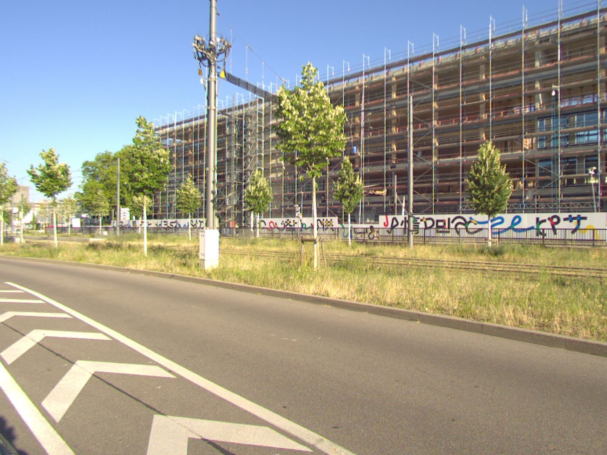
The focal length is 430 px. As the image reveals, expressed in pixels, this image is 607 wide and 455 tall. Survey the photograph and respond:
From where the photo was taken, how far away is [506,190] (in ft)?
75.7

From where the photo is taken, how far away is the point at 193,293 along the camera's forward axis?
9804 millimetres

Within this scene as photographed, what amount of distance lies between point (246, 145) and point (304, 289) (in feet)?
195

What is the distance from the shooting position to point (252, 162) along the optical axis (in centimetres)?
6890

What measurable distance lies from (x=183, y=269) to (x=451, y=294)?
7.99 metres

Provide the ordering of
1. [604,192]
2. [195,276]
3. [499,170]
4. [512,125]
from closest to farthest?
[195,276] → [499,170] → [604,192] → [512,125]

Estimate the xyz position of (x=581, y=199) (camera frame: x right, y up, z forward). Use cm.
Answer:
(2438, 235, 3648)

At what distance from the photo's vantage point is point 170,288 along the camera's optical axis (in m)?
10.6

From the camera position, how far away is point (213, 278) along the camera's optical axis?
36.4 ft

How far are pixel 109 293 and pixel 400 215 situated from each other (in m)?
43.3

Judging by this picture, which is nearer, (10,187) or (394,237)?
(10,187)

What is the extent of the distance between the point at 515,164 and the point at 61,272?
42.6m

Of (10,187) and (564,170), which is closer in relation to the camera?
(10,187)

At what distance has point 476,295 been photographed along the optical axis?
27.3ft

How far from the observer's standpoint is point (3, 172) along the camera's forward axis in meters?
32.8

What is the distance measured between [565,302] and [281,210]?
54.8m

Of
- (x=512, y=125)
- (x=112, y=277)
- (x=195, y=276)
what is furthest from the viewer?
(x=512, y=125)

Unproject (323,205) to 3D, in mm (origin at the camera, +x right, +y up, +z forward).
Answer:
(2868, 2928, 58804)

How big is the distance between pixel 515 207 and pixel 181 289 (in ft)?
129

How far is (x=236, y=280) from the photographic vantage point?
35.6 ft

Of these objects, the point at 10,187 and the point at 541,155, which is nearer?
the point at 10,187

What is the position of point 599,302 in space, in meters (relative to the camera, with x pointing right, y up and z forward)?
(5.32, -1.32, 7.50)

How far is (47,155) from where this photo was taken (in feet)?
84.9
